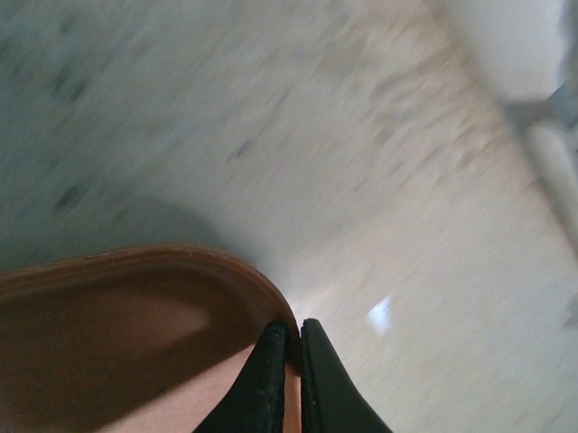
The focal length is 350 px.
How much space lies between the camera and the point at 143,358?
0.094 metres

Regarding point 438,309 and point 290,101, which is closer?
point 290,101

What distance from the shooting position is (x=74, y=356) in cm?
8.7

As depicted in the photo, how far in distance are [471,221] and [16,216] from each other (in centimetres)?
15.2

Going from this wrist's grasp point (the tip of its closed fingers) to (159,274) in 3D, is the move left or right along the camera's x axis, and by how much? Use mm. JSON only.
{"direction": "left", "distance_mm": 35}

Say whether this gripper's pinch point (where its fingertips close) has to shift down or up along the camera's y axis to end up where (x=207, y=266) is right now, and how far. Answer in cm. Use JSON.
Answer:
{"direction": "up", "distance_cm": 2.0}

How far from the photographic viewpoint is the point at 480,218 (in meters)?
0.148

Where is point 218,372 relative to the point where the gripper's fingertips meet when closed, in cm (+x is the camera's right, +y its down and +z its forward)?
(-2.2, 1.3, 0.8)

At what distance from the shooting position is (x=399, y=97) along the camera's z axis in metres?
0.120

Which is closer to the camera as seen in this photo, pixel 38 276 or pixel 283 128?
pixel 38 276

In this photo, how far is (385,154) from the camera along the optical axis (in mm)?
120

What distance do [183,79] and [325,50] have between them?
43 millimetres

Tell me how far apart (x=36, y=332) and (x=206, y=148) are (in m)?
0.060

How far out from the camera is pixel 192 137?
9.1 centimetres

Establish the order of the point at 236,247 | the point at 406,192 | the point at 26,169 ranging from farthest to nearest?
the point at 406,192 > the point at 236,247 > the point at 26,169

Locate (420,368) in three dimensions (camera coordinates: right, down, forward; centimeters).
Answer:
(5.4, 6.3, 14.5)

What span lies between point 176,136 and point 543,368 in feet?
0.722

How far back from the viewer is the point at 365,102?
114mm

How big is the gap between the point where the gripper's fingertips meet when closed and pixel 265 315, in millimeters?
11

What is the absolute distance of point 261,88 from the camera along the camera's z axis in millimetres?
97

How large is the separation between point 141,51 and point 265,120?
3.5cm

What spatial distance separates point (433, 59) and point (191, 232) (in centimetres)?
10.2

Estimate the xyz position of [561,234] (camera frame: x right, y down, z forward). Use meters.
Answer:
(0.139, 0.009, 0.178)

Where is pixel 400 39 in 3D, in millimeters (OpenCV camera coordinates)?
(37, -59, 116)

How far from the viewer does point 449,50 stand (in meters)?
0.127

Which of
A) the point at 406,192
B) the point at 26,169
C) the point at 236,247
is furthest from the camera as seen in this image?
the point at 406,192

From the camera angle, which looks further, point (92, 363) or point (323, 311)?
point (323, 311)
